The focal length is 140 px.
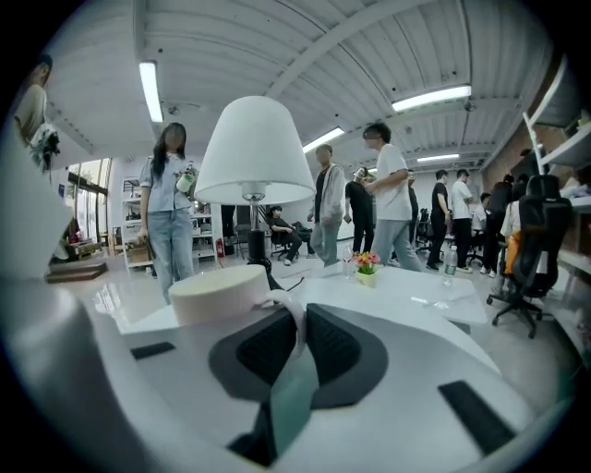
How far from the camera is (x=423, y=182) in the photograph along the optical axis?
158.03 inches

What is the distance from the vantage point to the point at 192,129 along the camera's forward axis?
2.245 m

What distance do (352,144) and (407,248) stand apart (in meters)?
3.643

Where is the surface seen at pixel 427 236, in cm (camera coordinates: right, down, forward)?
(280.1, 2.5, 239.7)

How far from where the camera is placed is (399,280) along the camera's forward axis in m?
0.790

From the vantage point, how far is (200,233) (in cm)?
278.9

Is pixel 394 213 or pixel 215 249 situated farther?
pixel 215 249

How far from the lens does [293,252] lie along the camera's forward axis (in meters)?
2.710

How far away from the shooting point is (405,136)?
260.4 centimetres

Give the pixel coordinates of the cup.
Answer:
[223,293]

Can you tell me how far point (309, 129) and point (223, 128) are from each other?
351.0cm

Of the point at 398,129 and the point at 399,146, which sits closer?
the point at 398,129

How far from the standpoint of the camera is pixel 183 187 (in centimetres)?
75.1

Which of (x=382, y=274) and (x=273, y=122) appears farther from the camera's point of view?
(x=382, y=274)

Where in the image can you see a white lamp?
[254,152]

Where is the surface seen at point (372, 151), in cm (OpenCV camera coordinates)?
(233.0, -263.7, 369.0)

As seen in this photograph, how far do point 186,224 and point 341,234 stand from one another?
16.532ft

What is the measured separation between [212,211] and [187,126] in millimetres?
2060

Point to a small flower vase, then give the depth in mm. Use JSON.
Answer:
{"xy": [367, 266], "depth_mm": 758}

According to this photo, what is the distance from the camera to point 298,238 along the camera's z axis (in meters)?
2.771
